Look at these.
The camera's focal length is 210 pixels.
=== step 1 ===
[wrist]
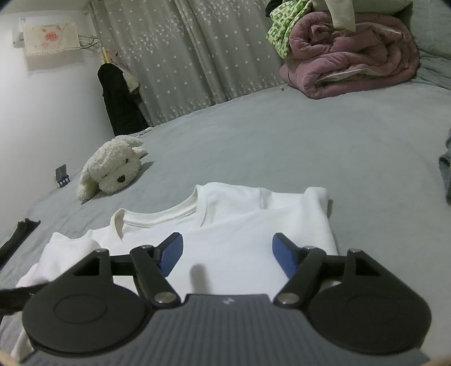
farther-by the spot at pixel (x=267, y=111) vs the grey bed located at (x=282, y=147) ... 25.6 cm
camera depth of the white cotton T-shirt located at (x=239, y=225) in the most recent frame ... 17.9 cm
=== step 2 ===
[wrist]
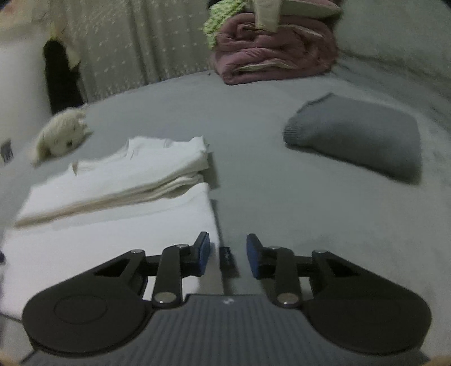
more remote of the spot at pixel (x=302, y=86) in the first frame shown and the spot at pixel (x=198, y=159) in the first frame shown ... the spot at pixel (x=302, y=86) in the first frame shown
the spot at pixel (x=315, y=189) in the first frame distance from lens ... 16.9 cm
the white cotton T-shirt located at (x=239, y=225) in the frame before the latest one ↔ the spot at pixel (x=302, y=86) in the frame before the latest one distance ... 59.3 cm
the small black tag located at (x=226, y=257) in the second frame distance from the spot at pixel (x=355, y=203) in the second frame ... 14.0 cm
